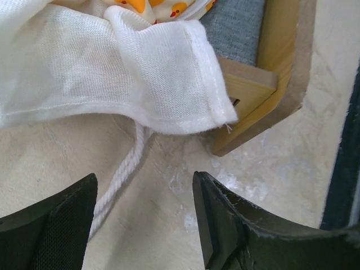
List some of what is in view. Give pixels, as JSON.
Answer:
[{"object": "white cord", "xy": [125, 169]}]

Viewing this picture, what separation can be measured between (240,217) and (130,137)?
141 mm

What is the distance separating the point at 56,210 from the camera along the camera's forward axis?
8.4cm

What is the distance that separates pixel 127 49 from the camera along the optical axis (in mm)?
103

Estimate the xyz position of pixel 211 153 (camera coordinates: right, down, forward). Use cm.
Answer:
(2.7, 1.6, 21.5)

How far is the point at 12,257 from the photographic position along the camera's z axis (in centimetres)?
5.8

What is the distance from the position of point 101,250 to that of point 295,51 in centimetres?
18.0

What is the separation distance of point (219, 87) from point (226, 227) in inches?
2.28

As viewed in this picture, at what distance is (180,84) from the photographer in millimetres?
105

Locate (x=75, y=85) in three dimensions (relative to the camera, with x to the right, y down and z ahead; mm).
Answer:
(-53, -25, 118)

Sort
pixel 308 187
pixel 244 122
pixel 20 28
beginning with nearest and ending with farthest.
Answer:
pixel 20 28 → pixel 244 122 → pixel 308 187

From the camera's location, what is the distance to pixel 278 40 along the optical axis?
141mm

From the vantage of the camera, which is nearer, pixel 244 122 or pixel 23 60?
pixel 23 60

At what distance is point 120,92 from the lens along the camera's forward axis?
0.404ft

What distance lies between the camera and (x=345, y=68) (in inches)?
10.78

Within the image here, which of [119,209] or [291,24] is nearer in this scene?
[291,24]

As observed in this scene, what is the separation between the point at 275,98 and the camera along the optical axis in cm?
12.5

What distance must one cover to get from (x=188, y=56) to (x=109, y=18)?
0.042 m
